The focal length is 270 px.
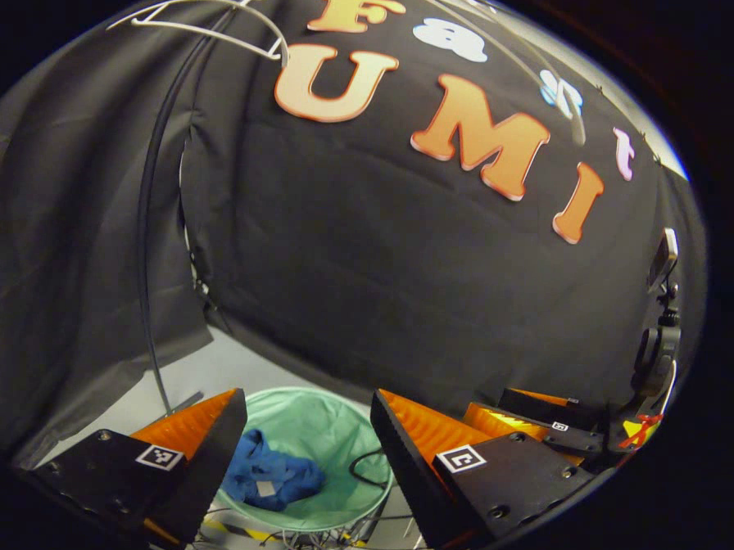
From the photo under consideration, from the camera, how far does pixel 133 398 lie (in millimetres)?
668

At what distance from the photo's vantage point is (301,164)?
23.31 inches

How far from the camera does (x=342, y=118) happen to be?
50.4 cm

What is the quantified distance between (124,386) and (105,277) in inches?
25.41

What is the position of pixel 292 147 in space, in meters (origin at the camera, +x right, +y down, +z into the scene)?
(-0.170, -0.368, 0.572)

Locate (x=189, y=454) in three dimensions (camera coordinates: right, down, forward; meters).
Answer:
(-0.054, 0.069, 0.052)

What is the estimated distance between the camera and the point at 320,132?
54.1 cm

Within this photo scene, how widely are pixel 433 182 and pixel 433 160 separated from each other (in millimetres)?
60

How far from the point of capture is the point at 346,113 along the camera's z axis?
1.624 feet

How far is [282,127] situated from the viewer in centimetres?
54.2

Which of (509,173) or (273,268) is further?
(273,268)

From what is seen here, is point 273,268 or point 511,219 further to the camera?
point 273,268

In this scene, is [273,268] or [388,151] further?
[273,268]

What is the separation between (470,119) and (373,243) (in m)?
0.439

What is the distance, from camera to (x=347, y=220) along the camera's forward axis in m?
0.656

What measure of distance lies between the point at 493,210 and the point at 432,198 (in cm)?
16.1

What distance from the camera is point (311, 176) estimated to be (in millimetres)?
606

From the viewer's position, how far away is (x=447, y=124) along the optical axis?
18.98 inches

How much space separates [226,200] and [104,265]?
45.9cm

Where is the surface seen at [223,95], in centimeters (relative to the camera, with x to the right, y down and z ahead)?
(-36.1, -59.0, 48.8)

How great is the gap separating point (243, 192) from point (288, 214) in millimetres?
163
